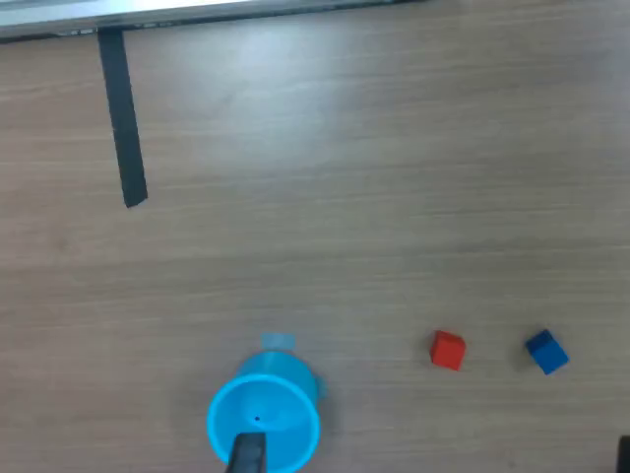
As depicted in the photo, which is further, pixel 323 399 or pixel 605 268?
pixel 323 399

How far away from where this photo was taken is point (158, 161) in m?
0.561

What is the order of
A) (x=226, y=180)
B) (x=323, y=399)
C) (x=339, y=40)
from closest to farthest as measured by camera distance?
(x=339, y=40), (x=226, y=180), (x=323, y=399)

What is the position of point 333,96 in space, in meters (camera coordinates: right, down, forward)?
(0.017, -0.126, 0.535)

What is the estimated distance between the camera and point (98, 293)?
0.594 metres

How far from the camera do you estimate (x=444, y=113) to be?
0.530 metres

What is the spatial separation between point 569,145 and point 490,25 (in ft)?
0.406

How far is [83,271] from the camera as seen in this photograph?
23.26 inches

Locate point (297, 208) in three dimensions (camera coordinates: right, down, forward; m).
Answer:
(-0.015, -0.028, 0.559)

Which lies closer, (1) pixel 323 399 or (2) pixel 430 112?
(2) pixel 430 112

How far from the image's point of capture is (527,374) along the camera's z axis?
1.885ft

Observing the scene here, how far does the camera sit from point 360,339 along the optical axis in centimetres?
58.1

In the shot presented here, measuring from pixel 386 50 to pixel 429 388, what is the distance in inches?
12.53

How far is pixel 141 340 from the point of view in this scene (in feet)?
1.972

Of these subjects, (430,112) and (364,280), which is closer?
(430,112)

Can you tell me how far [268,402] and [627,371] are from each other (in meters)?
0.340

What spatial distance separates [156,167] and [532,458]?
45.7 cm

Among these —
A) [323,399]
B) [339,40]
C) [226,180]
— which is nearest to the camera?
[339,40]

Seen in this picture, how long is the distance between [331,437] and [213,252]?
0.721 feet

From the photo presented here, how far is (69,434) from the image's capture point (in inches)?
24.81

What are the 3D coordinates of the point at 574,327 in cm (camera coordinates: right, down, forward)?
(24.0, 8.2, 56.1)

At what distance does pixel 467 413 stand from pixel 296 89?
13.69 inches

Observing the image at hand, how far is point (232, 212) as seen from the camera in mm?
565
